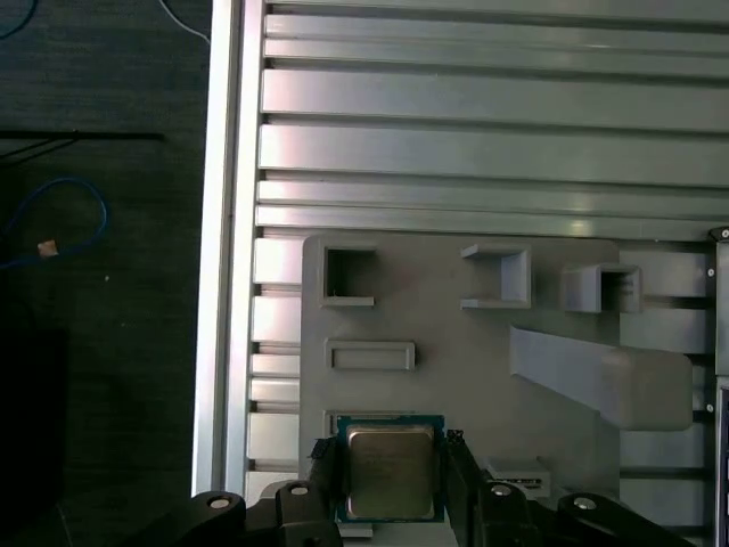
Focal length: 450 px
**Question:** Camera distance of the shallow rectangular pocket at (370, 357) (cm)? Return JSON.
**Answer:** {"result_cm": 29.4}

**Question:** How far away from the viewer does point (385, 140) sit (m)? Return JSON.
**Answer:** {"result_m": 0.315}

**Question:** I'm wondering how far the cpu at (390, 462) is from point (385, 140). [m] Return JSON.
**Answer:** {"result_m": 0.229}

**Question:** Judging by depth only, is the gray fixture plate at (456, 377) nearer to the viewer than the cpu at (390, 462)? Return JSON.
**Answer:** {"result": false}

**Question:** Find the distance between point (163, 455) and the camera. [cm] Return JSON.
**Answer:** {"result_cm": 113.5}

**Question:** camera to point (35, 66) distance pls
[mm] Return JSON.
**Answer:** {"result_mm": 1180}

